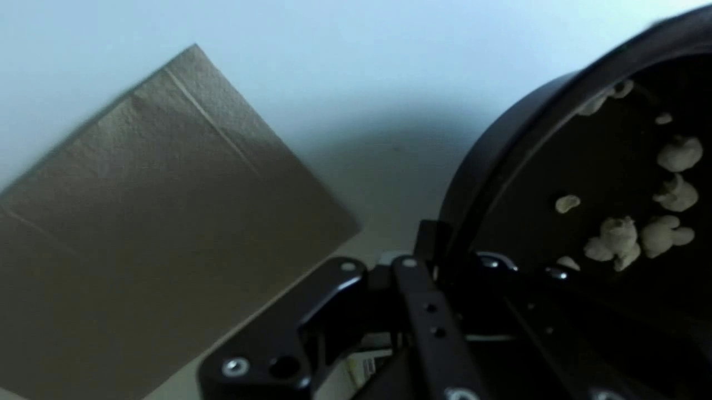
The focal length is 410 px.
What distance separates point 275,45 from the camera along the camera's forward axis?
147 millimetres

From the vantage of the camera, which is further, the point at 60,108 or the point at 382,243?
the point at 382,243

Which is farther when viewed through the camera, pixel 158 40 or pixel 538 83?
pixel 538 83

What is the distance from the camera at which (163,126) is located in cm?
14.9

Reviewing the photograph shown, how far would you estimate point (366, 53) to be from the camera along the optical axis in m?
0.16

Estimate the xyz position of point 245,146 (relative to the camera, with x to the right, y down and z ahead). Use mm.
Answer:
(-45, -22, 161)

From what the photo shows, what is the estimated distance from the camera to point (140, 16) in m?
0.13

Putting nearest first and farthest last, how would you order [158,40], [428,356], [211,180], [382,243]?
1. [428,356]
2. [158,40]
3. [211,180]
4. [382,243]

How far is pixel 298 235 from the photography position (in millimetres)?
185

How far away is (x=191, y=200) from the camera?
164mm

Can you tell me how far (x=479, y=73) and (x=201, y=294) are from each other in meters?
0.16

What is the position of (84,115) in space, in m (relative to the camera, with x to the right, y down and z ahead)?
(-0.095, -0.030, 0.140)

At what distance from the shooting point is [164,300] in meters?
0.18

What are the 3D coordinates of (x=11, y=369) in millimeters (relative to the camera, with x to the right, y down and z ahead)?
(-149, 72, 175)

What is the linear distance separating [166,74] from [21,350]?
13.5 centimetres

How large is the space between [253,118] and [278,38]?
0.101 feet

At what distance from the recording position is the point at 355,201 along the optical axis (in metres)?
0.19

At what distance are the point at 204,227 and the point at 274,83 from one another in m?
0.07

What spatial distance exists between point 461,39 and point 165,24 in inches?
4.33

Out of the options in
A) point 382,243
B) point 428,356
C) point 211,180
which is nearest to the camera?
point 428,356

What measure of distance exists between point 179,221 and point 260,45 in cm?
7.7

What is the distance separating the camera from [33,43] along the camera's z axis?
0.13 m

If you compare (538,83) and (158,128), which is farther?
(538,83)
